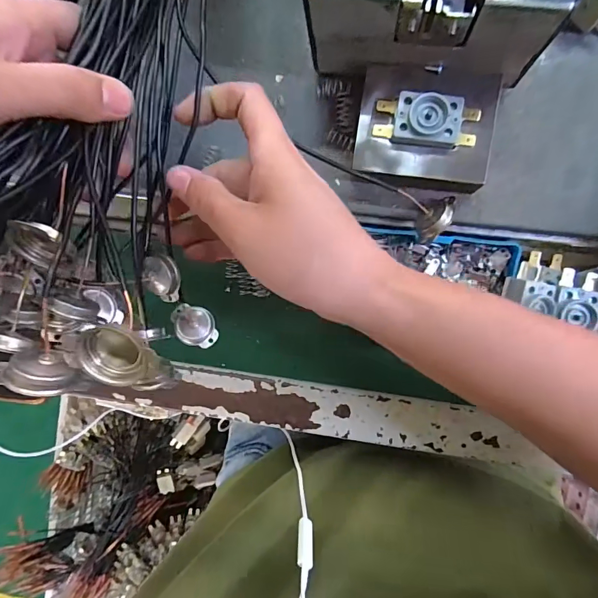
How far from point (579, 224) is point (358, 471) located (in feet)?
0.773

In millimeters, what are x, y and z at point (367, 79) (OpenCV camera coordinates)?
(42, -135, 249)

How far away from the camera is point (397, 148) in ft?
0.823

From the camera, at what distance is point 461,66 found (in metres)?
0.240

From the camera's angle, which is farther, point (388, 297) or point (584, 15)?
point (584, 15)

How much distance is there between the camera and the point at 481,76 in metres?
0.240

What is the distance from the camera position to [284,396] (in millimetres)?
321

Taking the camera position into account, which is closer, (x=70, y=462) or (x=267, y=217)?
(x=267, y=217)

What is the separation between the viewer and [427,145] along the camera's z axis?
0.245 m

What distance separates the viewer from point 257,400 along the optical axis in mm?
325

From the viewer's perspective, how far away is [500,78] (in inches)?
9.43

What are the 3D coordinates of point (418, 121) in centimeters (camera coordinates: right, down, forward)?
(7.0, -10.4, 23.8)

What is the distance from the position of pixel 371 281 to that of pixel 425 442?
186 millimetres

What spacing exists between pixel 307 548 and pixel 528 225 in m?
0.241

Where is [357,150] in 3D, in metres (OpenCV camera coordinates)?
(0.036, -0.093, 0.254)

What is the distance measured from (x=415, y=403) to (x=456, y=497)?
7.9 cm

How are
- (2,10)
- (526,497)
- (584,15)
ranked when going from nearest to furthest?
(2,10)
(584,15)
(526,497)

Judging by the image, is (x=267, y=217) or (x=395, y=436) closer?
(x=267, y=217)

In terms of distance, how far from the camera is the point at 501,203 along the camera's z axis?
26.8 centimetres

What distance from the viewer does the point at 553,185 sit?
26.3 cm

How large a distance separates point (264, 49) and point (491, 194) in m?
0.185

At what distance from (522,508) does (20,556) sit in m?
0.888

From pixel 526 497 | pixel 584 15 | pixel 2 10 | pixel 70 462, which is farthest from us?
pixel 70 462
